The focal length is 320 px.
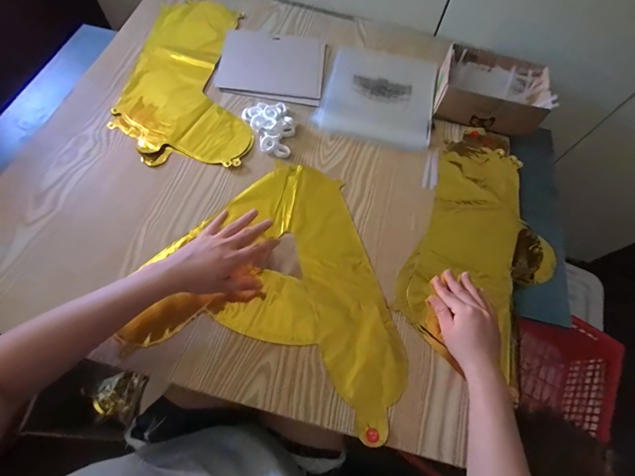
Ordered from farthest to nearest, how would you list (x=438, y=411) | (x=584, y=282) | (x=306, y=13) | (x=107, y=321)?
(x=584, y=282)
(x=306, y=13)
(x=438, y=411)
(x=107, y=321)

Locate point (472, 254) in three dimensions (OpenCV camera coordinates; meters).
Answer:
(0.242, 0.026, 0.502)

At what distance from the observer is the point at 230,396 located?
1.295 feet

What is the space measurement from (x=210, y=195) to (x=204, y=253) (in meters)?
0.139

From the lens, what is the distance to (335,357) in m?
0.421

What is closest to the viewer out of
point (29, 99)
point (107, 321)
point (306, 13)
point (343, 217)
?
point (107, 321)

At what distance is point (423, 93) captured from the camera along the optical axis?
631 mm

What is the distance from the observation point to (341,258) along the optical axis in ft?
1.565

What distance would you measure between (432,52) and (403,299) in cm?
56.8

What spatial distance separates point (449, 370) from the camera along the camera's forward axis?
1.387 feet

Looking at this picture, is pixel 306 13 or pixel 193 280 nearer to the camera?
pixel 193 280

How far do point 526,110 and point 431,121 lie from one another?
0.159 meters

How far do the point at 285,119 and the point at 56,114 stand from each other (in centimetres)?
39.8

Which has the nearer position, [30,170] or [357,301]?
[357,301]

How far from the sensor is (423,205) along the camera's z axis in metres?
0.527

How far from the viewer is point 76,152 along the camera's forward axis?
53.7 centimetres

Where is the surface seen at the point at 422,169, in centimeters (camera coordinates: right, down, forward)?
(18.3, -11.9, 55.8)

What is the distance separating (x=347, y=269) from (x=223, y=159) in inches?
10.98

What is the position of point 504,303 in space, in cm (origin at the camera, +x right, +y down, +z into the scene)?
(27.2, 9.6, 46.8)

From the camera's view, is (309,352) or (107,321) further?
(309,352)

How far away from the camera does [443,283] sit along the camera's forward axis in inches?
18.33

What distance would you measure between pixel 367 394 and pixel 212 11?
818 mm

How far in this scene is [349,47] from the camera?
68.7 cm
